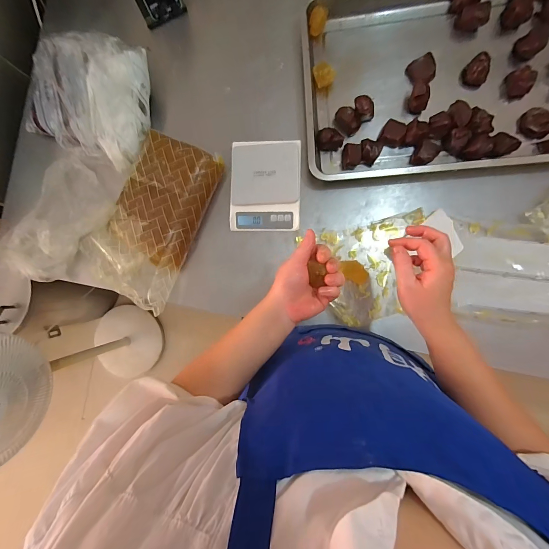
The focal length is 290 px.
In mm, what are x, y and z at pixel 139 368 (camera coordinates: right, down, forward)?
(-694, 483, 1449)

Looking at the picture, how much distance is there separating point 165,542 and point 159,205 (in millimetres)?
540

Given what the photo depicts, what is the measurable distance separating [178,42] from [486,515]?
0.952 meters

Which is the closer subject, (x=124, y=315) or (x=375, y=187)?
(x=375, y=187)

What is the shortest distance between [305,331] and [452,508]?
32.2 centimetres

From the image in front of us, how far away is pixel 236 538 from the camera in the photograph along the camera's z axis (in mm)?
156

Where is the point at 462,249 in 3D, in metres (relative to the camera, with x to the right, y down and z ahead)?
(0.372, -0.050, 0.600)

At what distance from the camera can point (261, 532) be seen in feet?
0.532

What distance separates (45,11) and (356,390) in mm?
1100

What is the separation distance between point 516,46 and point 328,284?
66.9 centimetres

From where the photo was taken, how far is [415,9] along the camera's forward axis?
64.0cm

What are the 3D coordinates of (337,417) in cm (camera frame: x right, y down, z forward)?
(4.8, 10.9, 22.4)

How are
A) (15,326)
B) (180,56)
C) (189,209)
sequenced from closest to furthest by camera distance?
1. (189,209)
2. (180,56)
3. (15,326)

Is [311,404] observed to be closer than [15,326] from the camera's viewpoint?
Yes

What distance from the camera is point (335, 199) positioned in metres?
0.627

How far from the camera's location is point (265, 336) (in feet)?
1.280

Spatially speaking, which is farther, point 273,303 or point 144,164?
point 144,164

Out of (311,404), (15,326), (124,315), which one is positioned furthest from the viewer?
(124,315)

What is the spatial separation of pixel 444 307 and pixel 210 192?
0.471 meters

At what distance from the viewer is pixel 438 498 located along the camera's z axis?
0.171 m

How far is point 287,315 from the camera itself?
1.307 feet

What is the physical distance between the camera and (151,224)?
0.579m

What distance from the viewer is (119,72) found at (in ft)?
1.924
